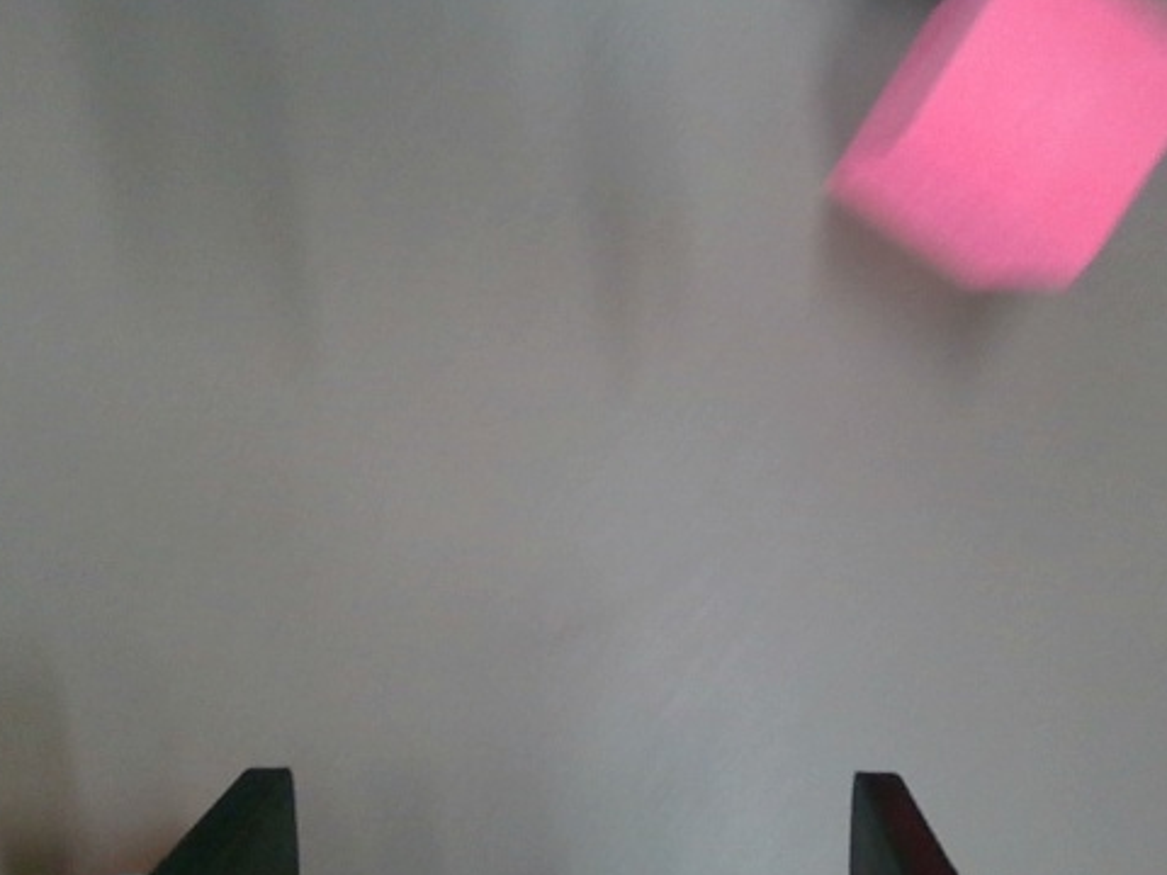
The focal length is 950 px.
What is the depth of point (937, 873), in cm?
11.8
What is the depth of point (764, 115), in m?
0.284
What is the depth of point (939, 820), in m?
0.334
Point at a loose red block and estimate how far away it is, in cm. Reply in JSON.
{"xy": [1029, 103], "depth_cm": 23.1}
